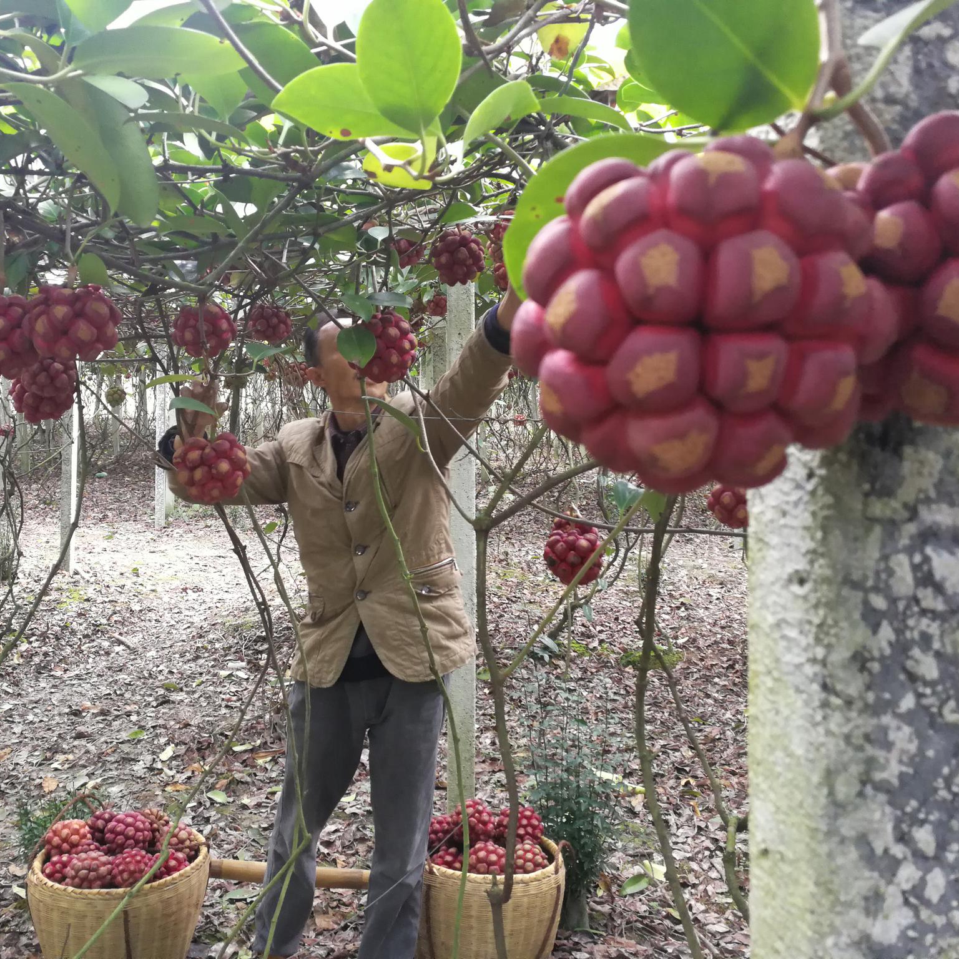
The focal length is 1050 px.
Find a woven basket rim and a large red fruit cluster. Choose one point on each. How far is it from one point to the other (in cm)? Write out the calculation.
Woven basket rim: at (117, 894), depth ~ 178.0 cm
Large red fruit cluster: at (702, 313), depth ~ 52.1 cm
Offset across the image ~ 103.1 cm
Depth offset = 178.0 - 52.1 = 125.9 cm
Distance = sqrt(offset across the image**2 + depth offset**2) = sqrt(103.1**2 + 125.9**2) = 162.7 cm
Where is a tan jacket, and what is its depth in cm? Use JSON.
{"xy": [361, 528], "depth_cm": 178.3}
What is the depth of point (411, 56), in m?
0.685
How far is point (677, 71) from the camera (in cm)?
58.8
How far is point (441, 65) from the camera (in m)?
0.687
